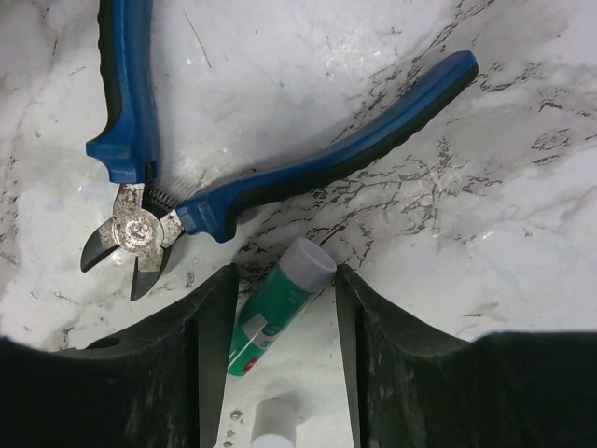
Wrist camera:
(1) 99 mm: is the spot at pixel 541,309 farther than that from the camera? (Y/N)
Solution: Y
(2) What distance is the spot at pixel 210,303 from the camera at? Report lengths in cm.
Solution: About 10.6 cm.
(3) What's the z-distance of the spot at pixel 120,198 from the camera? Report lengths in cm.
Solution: I'd say 12.7 cm.
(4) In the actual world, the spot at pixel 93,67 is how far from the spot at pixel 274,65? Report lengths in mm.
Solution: They're about 65 mm apart.
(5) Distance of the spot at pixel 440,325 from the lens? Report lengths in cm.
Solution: Around 15.9 cm.
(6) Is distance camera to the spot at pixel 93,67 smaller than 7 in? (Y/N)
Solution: Y
